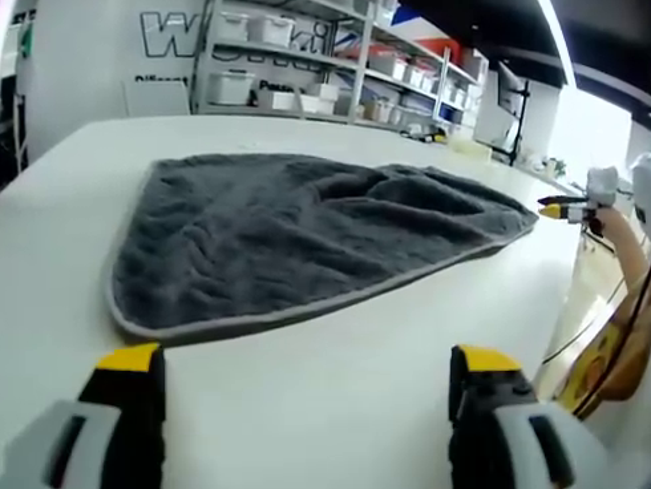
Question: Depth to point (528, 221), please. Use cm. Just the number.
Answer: 44.2

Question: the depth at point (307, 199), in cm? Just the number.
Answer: 29.8

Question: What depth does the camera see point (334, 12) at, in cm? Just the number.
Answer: 211.1

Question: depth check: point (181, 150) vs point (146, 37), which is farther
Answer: point (146, 37)

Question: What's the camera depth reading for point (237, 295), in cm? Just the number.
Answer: 16.9

